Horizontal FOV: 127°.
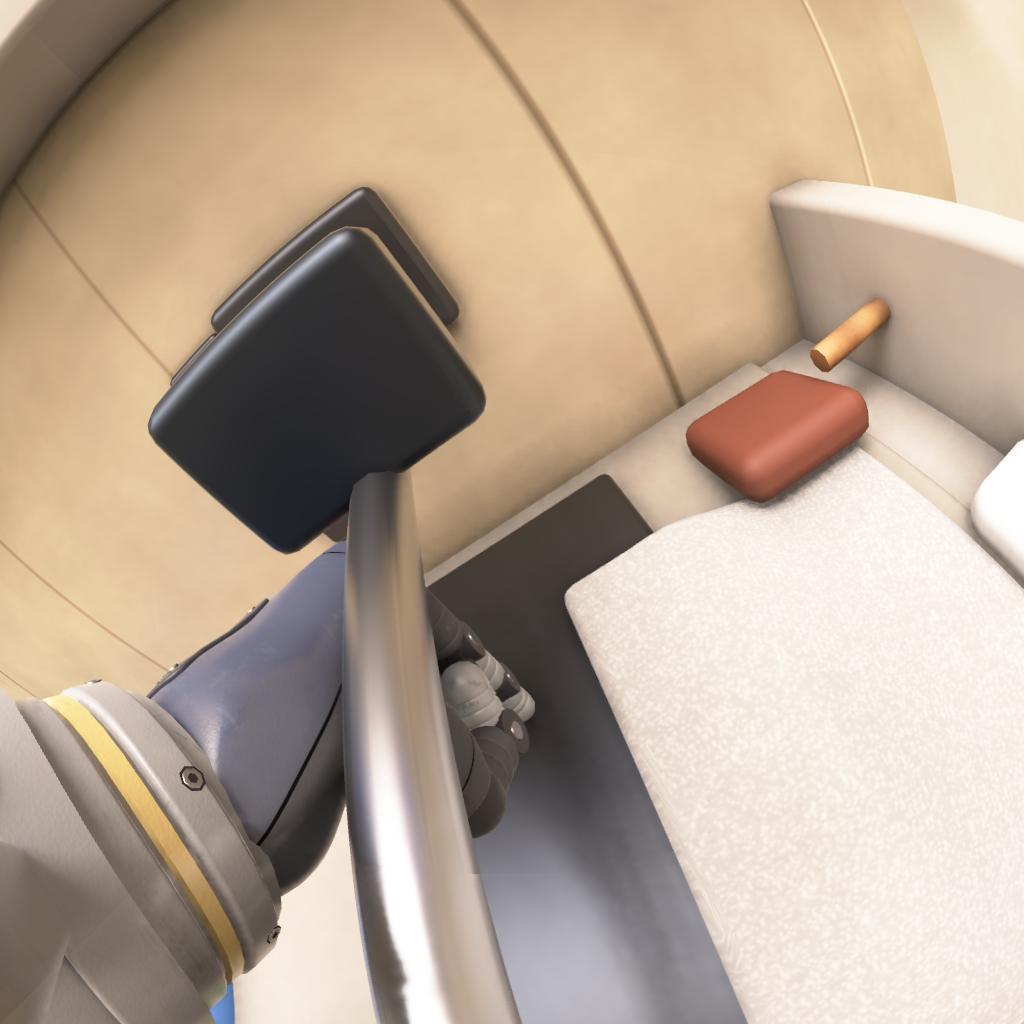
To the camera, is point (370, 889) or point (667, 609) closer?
point (370, 889)

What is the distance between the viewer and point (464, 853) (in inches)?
2.15

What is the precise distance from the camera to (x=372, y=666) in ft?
0.255

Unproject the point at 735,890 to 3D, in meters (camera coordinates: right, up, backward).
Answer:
(0.071, -0.120, -0.099)

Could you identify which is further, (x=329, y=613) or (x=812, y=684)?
(x=812, y=684)

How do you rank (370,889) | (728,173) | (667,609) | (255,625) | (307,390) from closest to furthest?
(370,889)
(255,625)
(307,390)
(667,609)
(728,173)

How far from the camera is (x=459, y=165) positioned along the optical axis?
19.0 cm

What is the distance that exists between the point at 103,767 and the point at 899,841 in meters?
0.191

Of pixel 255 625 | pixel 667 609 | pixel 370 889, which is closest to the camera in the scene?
pixel 370 889

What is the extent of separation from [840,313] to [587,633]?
27.0 cm

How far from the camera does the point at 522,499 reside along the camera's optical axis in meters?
0.322

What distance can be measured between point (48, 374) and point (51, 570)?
0.178 m

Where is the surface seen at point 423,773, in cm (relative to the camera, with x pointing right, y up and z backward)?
(-1.4, -4.0, -6.3)

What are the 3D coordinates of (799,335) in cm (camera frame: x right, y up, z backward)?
(22.5, 13.8, -29.5)

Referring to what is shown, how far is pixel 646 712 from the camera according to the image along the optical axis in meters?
0.160

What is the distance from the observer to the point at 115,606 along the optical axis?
283 millimetres

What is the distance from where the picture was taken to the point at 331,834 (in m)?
0.067

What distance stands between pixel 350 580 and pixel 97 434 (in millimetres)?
264

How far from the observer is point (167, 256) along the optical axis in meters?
0.172

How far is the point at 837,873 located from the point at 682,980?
6.7cm

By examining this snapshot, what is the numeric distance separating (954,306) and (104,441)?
498mm

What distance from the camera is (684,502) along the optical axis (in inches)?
10.04

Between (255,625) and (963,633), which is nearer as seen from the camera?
(255,625)
